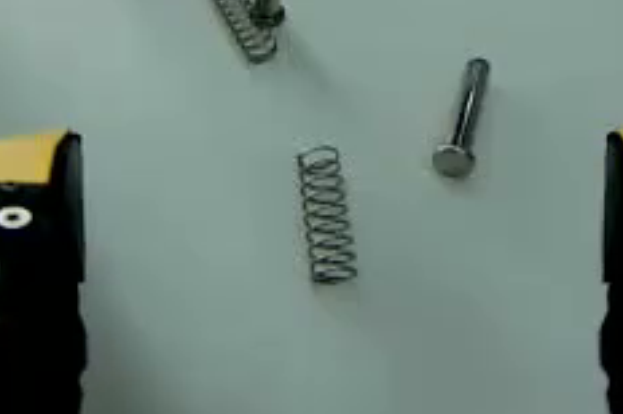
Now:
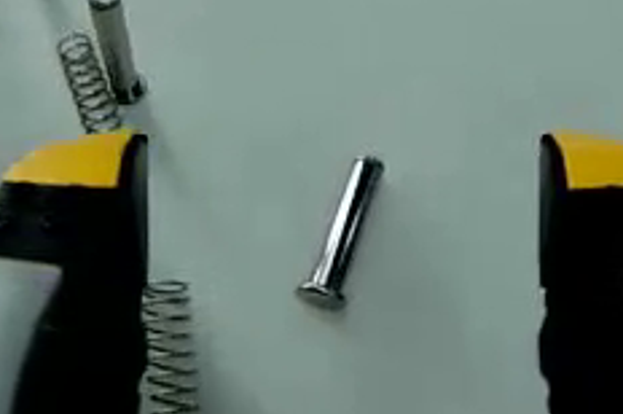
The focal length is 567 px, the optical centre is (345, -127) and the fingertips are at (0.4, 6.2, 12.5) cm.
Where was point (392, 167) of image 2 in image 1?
[495, 69]
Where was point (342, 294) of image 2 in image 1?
[471, 154]
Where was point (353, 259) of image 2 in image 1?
[475, 129]
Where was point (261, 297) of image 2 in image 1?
[400, 163]
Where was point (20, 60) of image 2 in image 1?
[165, 0]
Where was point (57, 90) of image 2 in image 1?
[208, 19]
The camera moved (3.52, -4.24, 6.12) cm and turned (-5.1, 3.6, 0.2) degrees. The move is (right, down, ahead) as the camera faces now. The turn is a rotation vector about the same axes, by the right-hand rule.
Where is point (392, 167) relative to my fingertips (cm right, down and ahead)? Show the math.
Same point in image 1: (495, 69)
Lens distortion: too large to triangulate
Depth ≈ 19.3 cm
Right of the camera ≈ 1.8 cm
Down from the camera ≈ 11.1 cm
From the fingertips = (right, down, depth) - fingertips = (1.8, 11.1, 19.3) - (0.4, 6.2, 12.5) = (1.4, 4.9, 6.8) cm
Between the fingers? no
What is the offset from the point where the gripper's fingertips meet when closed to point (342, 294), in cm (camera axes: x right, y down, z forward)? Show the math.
Same point in image 1: (471, 154)
Lens distortion: too large to triangulate
Depth ≈ 14.3 cm
Right of the camera ≈ -0.1 cm
Down from the camera ≈ 13.3 cm
From the fingertips = (right, down, depth) - fingertips = (-0.1, 13.3, 14.3) - (0.4, 6.2, 12.5) = (-0.5, 7.1, 1.8) cm
Between the fingers? no
